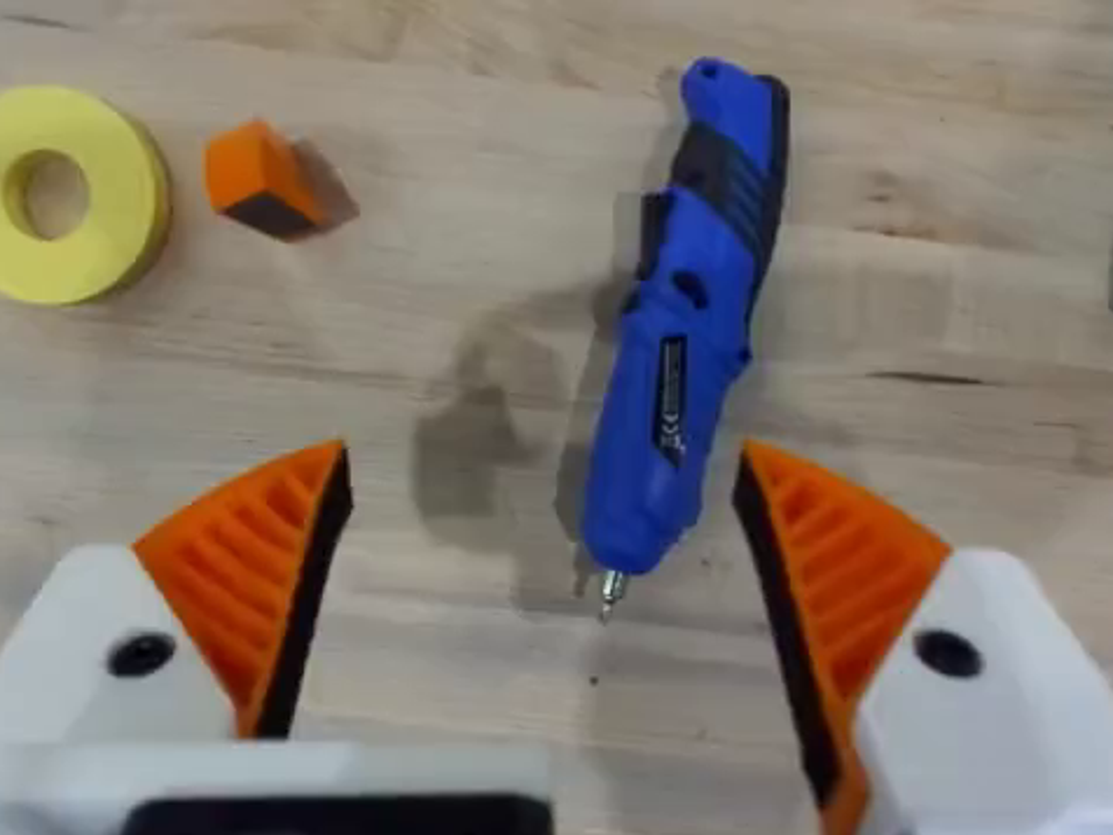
the screwdriver near 686,328 aperture needed: 54 mm.
the screwdriver near 686,328 max extent: 200 mm.
the disc near 47,197 z distance from camera: 361 mm.
depth at the screwdriver near 686,328: 327 mm.
d(the disc near 47,197, the screwdriver near 686,328): 272 mm.
